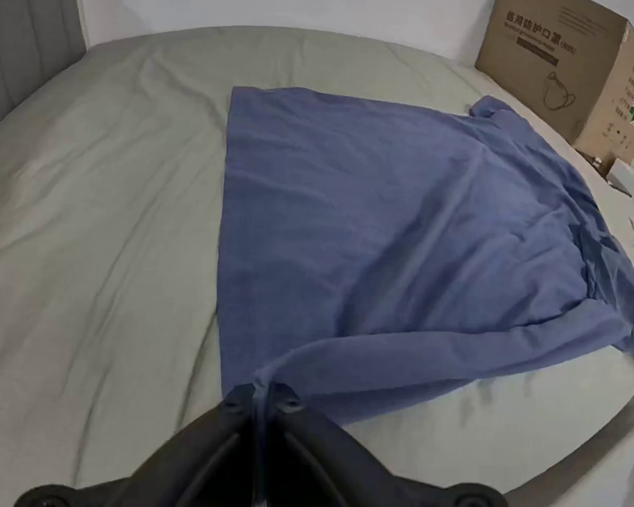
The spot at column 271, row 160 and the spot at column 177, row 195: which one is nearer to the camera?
The spot at column 177, row 195

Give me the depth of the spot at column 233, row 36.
670 millimeters

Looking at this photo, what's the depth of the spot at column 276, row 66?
502 millimeters

